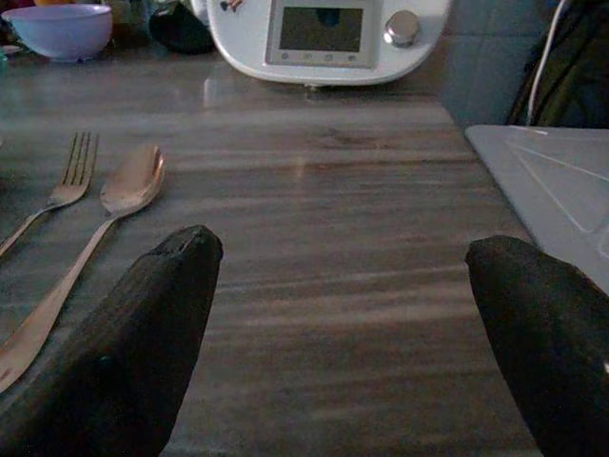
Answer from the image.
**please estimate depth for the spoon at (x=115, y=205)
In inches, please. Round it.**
about 9 inches

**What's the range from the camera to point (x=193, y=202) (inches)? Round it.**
about 9 inches

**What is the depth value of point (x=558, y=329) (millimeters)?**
about 66 millimeters

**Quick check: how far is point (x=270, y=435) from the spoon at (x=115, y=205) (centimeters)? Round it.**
about 16 centimeters

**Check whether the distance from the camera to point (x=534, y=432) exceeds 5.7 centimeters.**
yes

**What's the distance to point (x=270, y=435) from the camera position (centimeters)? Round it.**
about 12 centimeters

